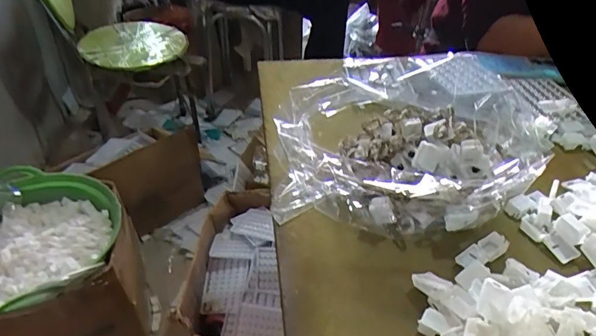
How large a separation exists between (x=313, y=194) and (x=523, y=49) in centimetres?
61.6

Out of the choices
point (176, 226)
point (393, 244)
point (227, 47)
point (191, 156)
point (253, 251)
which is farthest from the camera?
point (227, 47)

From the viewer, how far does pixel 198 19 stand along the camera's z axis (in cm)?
168.4

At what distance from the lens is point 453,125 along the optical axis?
0.457 metres

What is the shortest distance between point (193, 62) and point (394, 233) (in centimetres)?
132.7

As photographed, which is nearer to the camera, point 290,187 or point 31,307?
point 290,187

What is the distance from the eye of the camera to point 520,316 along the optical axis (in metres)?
0.305

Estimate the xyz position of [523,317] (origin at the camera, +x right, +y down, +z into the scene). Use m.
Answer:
(0.156, 0.103, 0.306)

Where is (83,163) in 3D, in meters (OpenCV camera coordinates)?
(-0.672, -0.014, 1.383)

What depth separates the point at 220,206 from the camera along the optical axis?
108.1 cm

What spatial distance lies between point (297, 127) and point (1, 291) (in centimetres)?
81.8

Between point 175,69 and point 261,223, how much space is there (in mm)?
711

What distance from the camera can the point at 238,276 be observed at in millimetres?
959

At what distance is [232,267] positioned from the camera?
97.6 cm

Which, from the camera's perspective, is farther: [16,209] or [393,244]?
[16,209]

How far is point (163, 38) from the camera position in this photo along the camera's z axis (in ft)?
4.972

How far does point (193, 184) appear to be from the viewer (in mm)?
1351

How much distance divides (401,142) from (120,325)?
2.788 ft

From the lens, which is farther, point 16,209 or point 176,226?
point 176,226

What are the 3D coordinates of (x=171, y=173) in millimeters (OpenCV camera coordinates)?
(-366, 17, 1278)

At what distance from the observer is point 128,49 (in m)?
1.470

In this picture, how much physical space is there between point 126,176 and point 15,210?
0.971ft

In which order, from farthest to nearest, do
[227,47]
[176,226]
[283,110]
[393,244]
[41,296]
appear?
[227,47] → [176,226] → [41,296] → [283,110] → [393,244]
